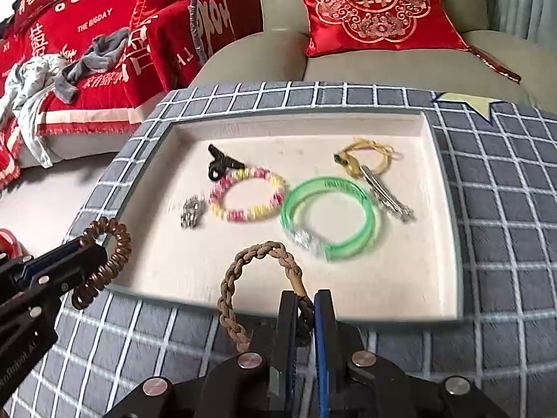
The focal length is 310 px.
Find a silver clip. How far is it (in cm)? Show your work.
Pixel: (384, 197)
Endpoints: (361, 173), (409, 220)
Size in the image = sqrt((409 - 361)^2 + (220 - 173)^2) = 67 px
True size: about 5.9 cm
Distance = focal length * true size / size in the image = 310 * 5.9 / 67 = 27.3 cm
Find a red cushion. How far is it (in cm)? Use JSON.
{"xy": [367, 1], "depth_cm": 61.6}
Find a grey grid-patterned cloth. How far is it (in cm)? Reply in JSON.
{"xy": [555, 287], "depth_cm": 18.7}
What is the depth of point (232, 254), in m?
0.248
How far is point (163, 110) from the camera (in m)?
0.418
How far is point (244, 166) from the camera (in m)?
0.303
